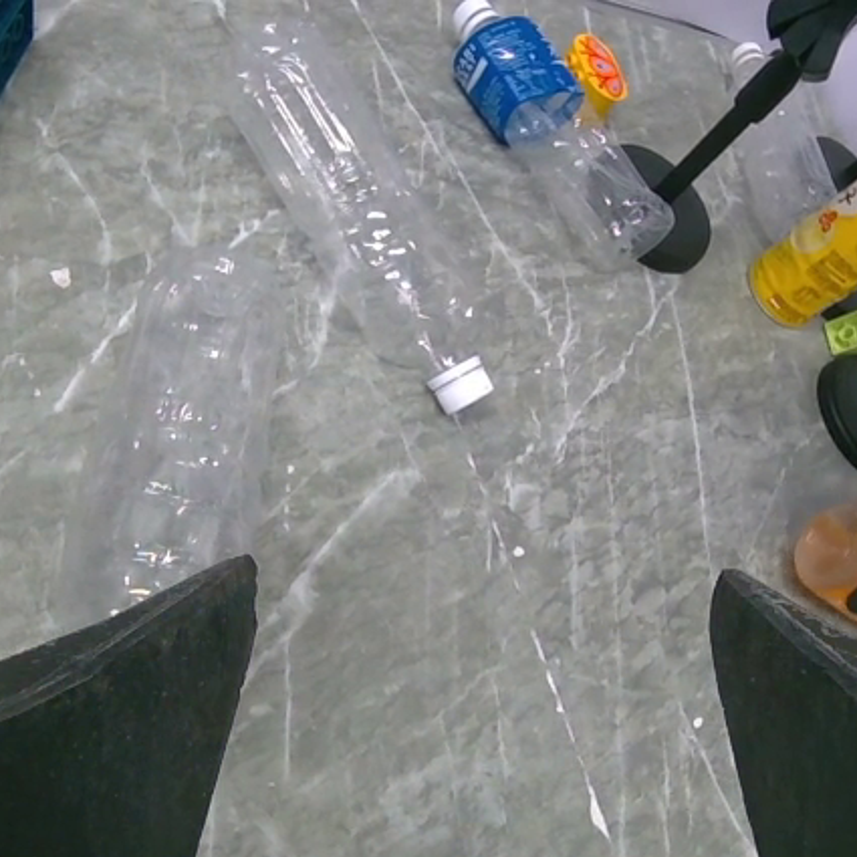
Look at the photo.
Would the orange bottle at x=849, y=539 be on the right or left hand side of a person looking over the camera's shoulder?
Right

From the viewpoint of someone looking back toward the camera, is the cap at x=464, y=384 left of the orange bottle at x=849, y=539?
No

